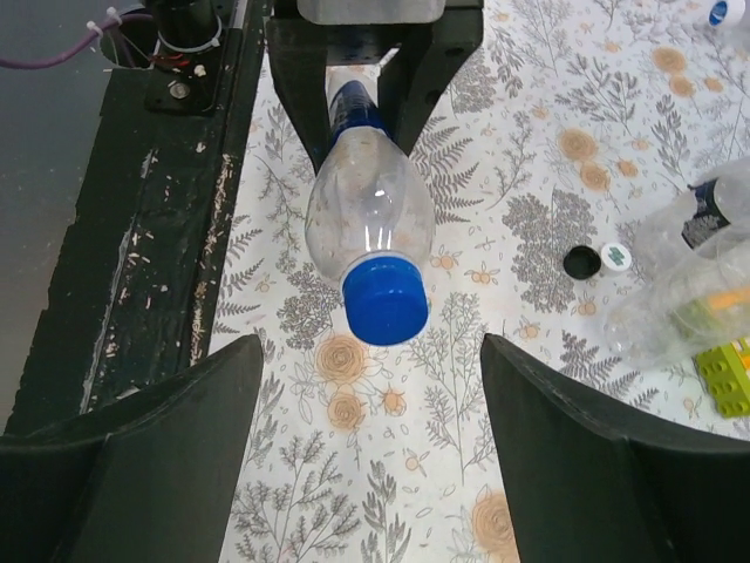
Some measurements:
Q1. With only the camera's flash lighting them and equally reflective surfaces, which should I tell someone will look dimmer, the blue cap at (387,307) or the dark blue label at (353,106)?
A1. the dark blue label

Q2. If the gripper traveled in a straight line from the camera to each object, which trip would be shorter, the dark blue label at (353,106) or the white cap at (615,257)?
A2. the dark blue label

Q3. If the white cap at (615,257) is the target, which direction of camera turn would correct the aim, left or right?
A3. right

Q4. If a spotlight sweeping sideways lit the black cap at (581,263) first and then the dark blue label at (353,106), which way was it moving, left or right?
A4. left

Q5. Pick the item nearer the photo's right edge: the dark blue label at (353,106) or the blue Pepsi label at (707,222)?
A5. the blue Pepsi label

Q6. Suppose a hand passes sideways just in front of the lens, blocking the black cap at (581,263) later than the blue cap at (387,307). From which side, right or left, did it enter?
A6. left

